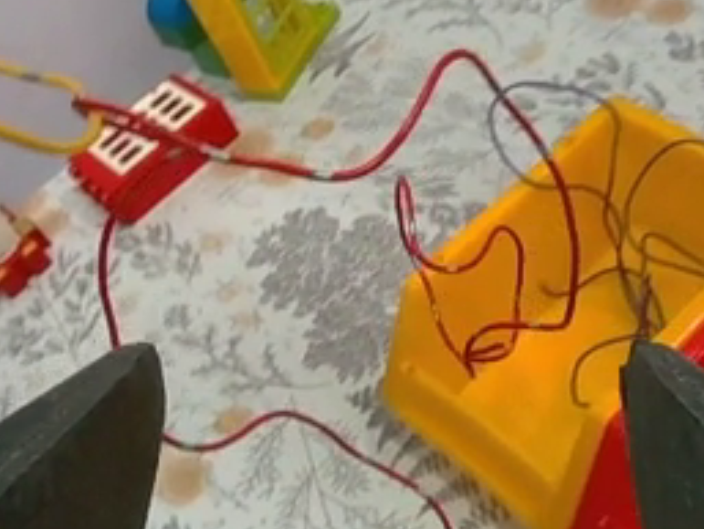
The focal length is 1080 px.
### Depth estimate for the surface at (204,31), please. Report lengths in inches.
I'd say 29.3 in.

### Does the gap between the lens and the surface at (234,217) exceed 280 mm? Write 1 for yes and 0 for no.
1

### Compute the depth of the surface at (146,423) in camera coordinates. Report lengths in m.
The camera is 0.141 m from the surface at (146,423).

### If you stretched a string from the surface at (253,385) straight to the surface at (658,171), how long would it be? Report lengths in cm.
About 24.1 cm.

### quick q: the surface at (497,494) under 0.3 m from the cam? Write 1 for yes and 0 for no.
0

